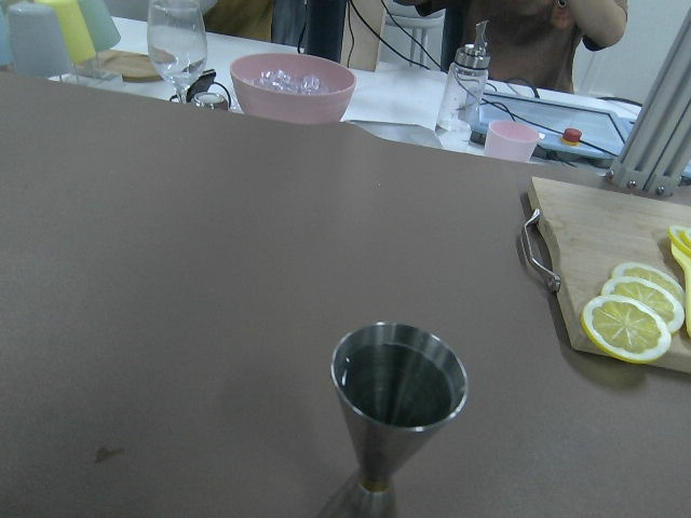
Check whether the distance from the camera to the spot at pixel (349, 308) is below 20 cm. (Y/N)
N.
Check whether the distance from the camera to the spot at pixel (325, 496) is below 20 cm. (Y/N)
N.
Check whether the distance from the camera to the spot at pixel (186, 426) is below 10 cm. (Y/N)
N.
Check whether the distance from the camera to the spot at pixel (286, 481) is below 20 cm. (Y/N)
N.
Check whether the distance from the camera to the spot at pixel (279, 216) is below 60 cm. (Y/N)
Y.
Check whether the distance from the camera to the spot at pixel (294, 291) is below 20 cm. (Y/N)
N.
